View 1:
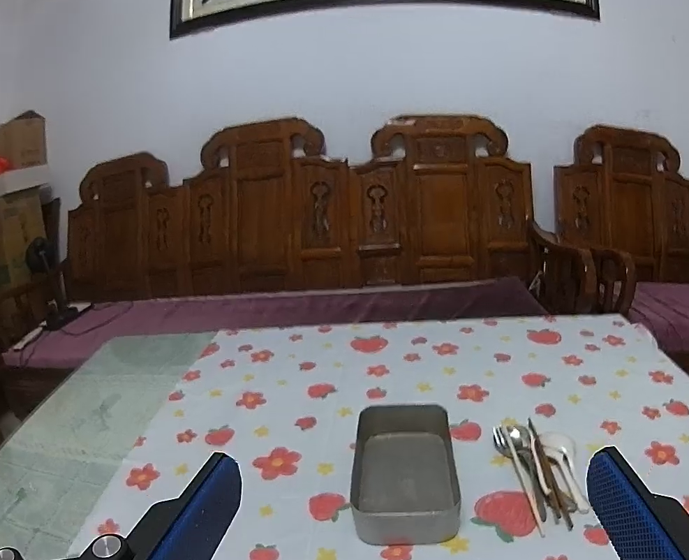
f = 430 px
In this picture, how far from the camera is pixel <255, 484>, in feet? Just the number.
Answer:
1.7
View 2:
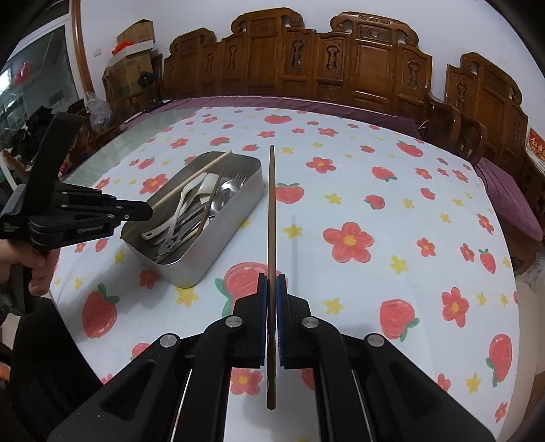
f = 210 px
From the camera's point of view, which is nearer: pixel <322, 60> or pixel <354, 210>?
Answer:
pixel <354, 210>
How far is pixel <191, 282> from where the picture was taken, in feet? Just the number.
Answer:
0.7
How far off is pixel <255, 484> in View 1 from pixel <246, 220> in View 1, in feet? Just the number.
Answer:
4.3
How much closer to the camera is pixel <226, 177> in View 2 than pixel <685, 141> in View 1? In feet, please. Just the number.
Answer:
3.4
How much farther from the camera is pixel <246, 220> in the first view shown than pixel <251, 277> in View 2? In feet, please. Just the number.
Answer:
4.8
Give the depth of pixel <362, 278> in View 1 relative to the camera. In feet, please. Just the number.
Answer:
5.4
